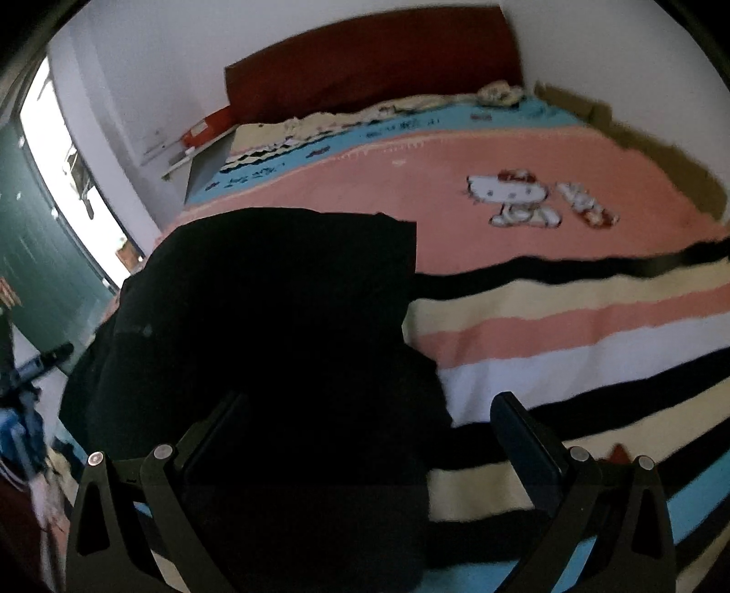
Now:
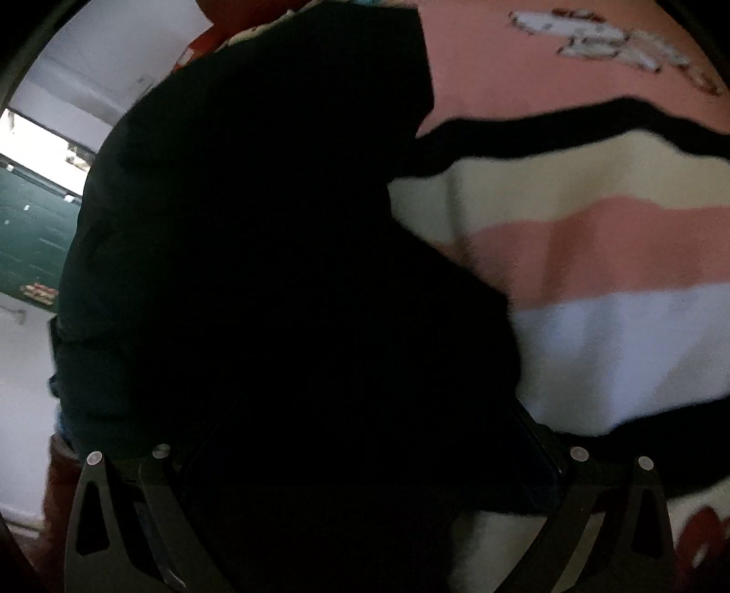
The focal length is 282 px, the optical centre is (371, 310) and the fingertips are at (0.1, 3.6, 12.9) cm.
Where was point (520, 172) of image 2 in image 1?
[446, 307]
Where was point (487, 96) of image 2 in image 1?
[436, 257]
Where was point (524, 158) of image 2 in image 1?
[449, 299]
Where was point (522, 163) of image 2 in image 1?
[447, 302]
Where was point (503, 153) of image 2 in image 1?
[438, 296]
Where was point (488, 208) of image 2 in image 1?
[428, 324]
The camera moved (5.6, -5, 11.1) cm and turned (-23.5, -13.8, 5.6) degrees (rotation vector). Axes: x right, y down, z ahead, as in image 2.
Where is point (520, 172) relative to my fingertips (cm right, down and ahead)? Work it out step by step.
In image 1: (446, 307)
Lens distortion: too large to triangulate
Depth ≈ 11.0 cm
Right of the camera ≈ 7.2 cm
Down from the camera ≈ -6.7 cm
Offset = (right, down, depth) − fingertips = (7.2, -6.7, 11.0) − (0.1, 3.6, 12.9) = (7.1, -10.3, -1.9) cm
Between the fingers? no
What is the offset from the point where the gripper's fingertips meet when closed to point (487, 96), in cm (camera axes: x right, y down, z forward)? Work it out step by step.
In image 1: (436, 257)
Lens distortion: too large to triangulate
Depth ≈ 13.5 cm
Right of the camera ≈ 7.7 cm
Down from the camera ≈ -14.3 cm
Offset = (right, down, depth) − fingertips = (7.7, -14.3, 13.5) − (0.1, 3.6, 12.9) = (7.6, -17.9, 0.6) cm
Between the fingers? no
